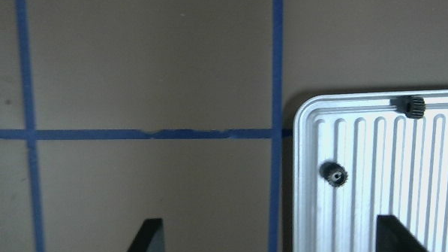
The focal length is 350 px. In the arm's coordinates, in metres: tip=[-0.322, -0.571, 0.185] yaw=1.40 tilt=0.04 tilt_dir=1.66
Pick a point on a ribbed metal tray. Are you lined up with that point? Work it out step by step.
Ribbed metal tray: pixel (413, 170)
Where the gripper would land: (247, 138)
Offset right in the picture ≈ 0.169 m
Offset up in the picture ≈ -0.040 m
Picture right, in the arm's axes = (cos(yaw), sin(yaw)) = (cos(1.40), sin(1.40)) = (0.170, 0.985)
Picture up, in the arm's axes = (-sin(yaw), cos(yaw)) = (-0.985, 0.170)
Move = offset right · picture right + offset up · picture up = 0.169 · (0.170, 0.985) + (-0.040) · (-0.985, 0.170) = (0.068, 0.160) m
New position = tip + move = (-0.322, -0.571) + (0.068, 0.160) = (-0.254, -0.411) m
Length of the move = √(0.068² + 0.160²) = 0.174 m
Lined up (within 0.02 m)? 0.174 ≥ 0.02, so no
